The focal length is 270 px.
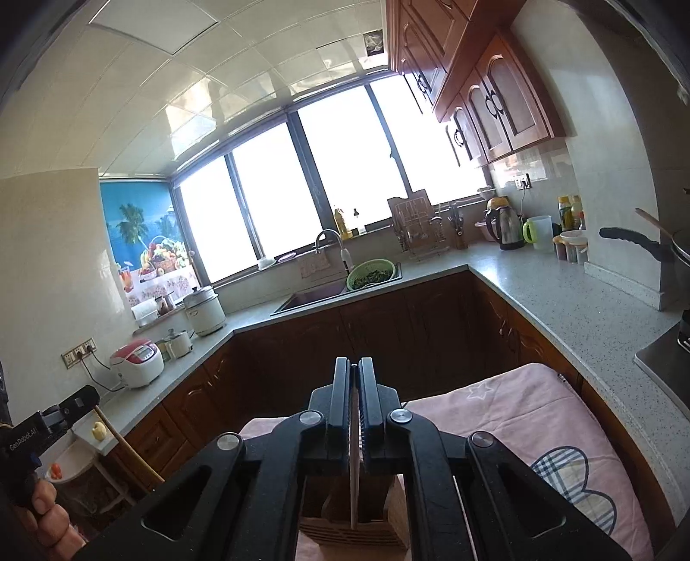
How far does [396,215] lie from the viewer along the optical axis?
1586 mm

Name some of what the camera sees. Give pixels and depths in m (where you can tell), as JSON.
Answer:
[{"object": "pink cloth", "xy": [518, 406], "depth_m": 0.404}, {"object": "thin silver utensil", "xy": [354, 483]}]

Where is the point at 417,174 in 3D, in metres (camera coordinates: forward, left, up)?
(1.826, -0.508, 0.923)

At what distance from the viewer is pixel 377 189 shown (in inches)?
75.10

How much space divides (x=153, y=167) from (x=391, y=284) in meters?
2.280

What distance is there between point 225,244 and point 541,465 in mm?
2542

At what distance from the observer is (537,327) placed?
569mm

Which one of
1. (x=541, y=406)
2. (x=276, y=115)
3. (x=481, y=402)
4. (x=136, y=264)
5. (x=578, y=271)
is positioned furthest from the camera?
(x=276, y=115)

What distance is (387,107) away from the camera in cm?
168.6

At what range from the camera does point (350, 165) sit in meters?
1.881

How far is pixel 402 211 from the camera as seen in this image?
61.71 inches

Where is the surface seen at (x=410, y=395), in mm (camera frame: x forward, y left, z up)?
(1526, -371, -611)

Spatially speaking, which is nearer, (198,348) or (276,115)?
(198,348)

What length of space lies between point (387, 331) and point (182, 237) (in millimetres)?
2092

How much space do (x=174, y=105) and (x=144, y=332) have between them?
1500 millimetres

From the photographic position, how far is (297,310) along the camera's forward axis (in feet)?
4.832

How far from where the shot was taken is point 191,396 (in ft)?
3.579

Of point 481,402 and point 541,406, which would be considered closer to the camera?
point 541,406
